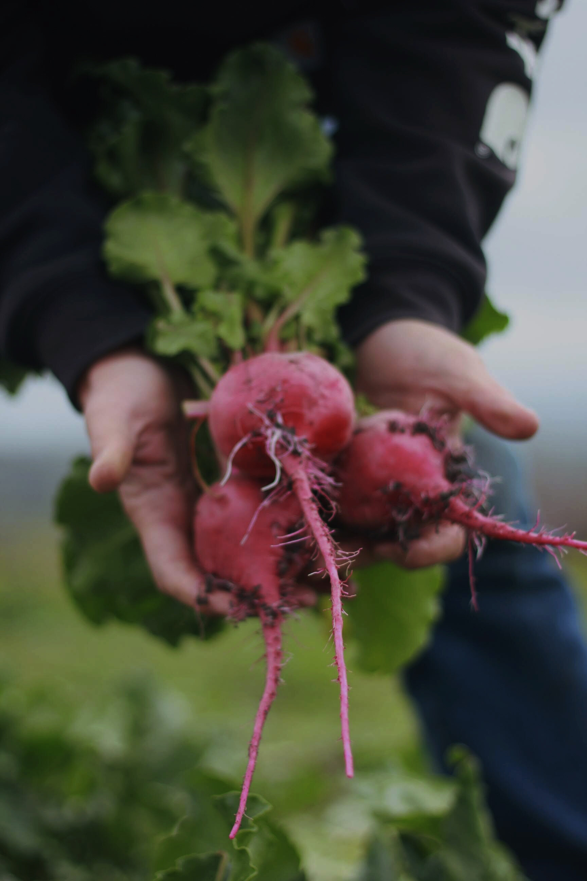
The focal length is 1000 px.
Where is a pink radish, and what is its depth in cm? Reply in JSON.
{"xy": [297, 447], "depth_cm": 52.9}
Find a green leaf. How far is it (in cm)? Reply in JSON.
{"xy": [261, 132], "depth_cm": 67.5}
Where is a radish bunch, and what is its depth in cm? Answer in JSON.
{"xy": [281, 510], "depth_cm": 55.2}
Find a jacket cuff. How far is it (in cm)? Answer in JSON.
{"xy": [405, 302], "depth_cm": 62.2}
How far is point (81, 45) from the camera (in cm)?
70.8
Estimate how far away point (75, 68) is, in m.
0.697
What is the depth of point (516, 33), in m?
0.683
